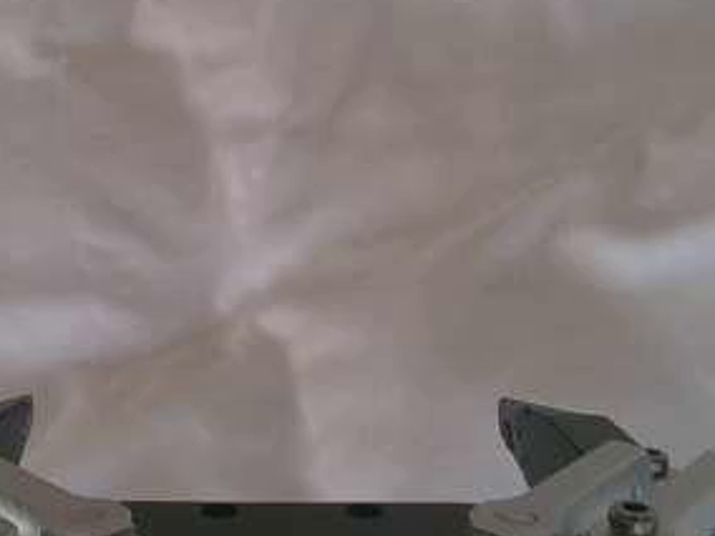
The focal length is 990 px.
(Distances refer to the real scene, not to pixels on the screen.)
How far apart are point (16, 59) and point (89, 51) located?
0.240 ft

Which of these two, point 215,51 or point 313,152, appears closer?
point 313,152

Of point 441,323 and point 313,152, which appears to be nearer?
point 441,323

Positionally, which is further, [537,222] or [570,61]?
[570,61]

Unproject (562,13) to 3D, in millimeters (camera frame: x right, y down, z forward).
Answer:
(78, -98, 384)

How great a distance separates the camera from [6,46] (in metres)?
0.617

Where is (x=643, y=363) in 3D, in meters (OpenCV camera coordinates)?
(0.067, 0.022, 0.249)

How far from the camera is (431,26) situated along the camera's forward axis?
1.363 feet

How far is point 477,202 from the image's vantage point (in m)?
0.327

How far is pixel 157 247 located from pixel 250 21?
14.9 centimetres

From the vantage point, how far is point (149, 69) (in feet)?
1.655

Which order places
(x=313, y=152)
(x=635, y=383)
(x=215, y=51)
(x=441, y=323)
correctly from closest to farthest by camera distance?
(x=635, y=383)
(x=441, y=323)
(x=313, y=152)
(x=215, y=51)

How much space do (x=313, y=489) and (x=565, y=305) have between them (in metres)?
0.083

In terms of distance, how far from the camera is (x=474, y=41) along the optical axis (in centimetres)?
39.7

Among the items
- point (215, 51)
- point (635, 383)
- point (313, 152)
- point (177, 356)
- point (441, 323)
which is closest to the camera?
point (635, 383)

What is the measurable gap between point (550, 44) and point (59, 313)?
0.217 m

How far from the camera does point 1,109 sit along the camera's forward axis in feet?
1.794

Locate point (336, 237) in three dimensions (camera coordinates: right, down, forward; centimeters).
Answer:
(-0.8, -1.1, 35.0)

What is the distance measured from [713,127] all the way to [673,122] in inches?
0.53

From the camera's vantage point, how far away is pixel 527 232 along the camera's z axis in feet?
0.997

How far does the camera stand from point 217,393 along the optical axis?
12.58 inches

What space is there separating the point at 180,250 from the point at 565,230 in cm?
15.9

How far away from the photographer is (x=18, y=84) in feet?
1.842
